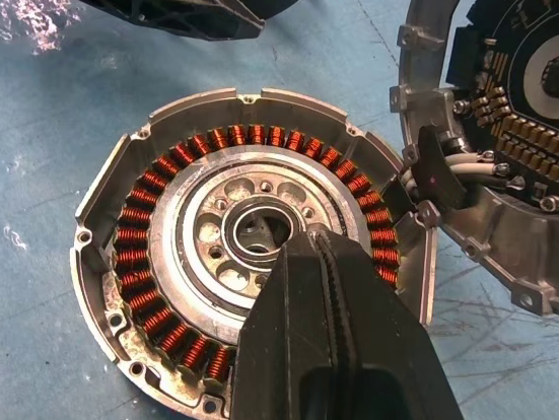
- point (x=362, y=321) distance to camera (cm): 6.6
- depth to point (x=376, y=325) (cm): 6.6
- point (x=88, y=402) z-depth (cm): 11.1
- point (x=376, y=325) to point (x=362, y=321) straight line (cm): 0.2
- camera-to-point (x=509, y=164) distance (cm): 9.5
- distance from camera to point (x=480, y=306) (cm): 14.2
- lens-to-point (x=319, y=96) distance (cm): 17.5
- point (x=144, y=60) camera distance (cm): 17.1
